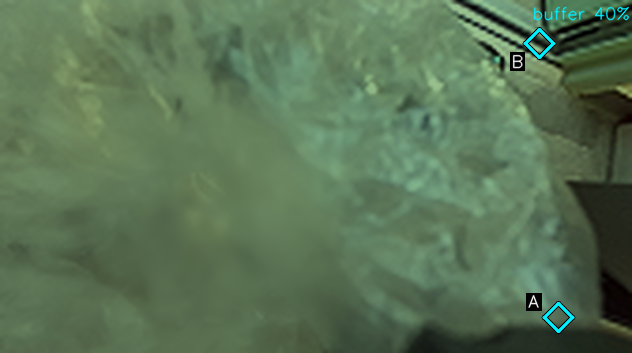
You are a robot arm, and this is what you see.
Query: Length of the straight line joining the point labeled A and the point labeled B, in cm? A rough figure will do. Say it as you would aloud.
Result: One hundred twenty-three centimetres.
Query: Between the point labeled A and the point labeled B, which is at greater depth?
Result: The point labeled B.
